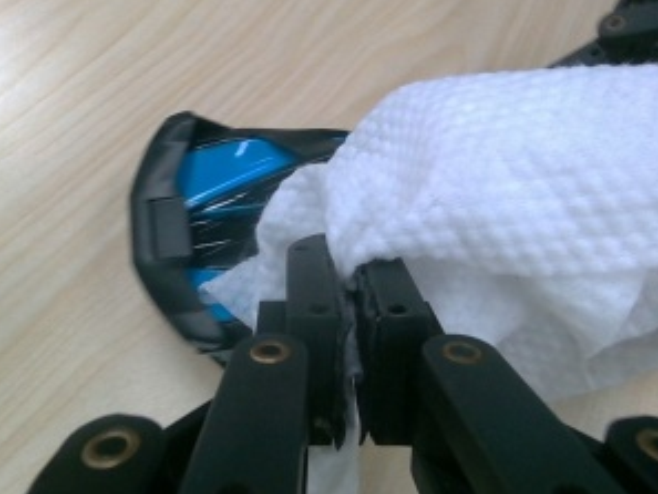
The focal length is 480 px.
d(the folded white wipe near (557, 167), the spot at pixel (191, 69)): 0.14 metres
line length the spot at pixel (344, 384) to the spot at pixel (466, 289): 0.03 metres
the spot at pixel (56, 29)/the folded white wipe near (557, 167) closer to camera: the folded white wipe near (557, 167)
